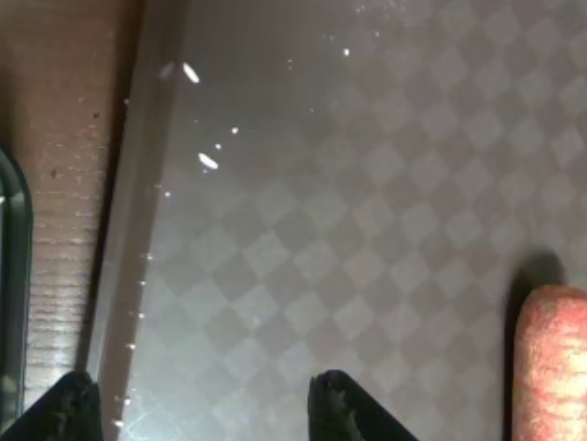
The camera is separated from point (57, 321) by 18.1 centimeters.
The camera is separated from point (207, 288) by 19.5 centimeters.
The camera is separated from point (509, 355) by 24.0 centimeters.
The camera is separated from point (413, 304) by 22.3 centimeters.
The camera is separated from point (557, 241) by 24.1 centimeters.
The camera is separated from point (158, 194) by 18.4 centimeters.
